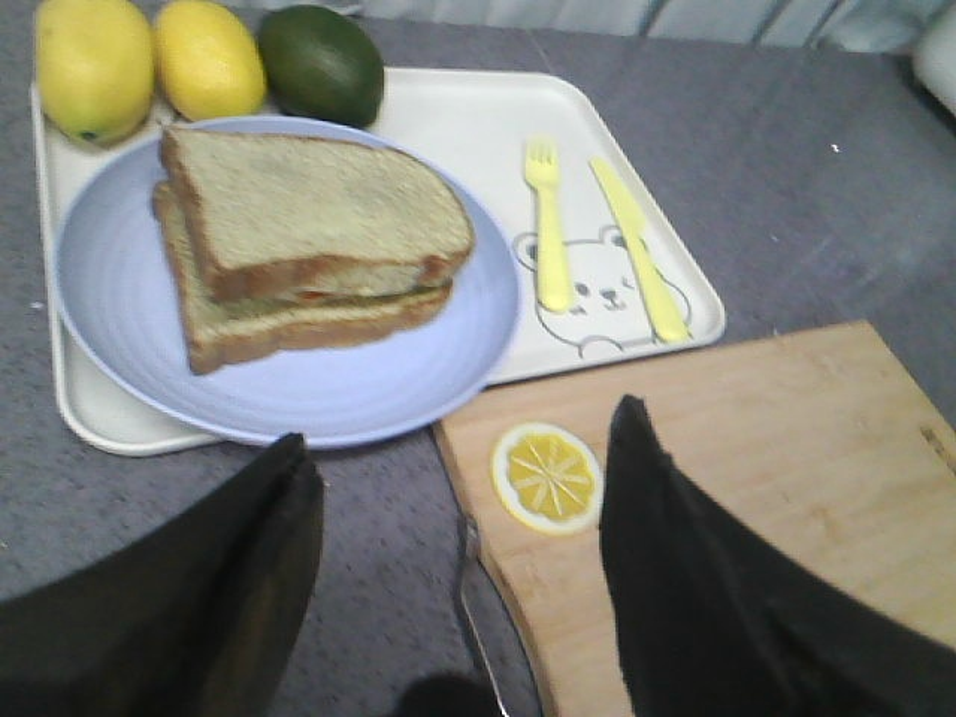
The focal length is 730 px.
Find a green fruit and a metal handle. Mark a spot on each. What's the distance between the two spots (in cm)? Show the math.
Green fruit: pixel (323, 60), depth: about 43.4 cm
Metal handle: pixel (483, 652), depth: about 30.9 cm
Difference in the image plane: about 30.8 cm
Depth difference = 43.4 - 30.9 = 12.5 cm
Distance = sqrt(difference in the image plane^2 + depth difference^2) = sqrt(30.8^2 + 12.5^2) = 33.2 cm
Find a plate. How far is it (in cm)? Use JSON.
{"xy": [135, 298], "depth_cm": 35.5}
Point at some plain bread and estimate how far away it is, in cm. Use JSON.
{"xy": [308, 208], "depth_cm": 34.0}
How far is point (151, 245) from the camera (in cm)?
37.7
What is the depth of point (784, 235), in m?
0.575
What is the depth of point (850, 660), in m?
0.065
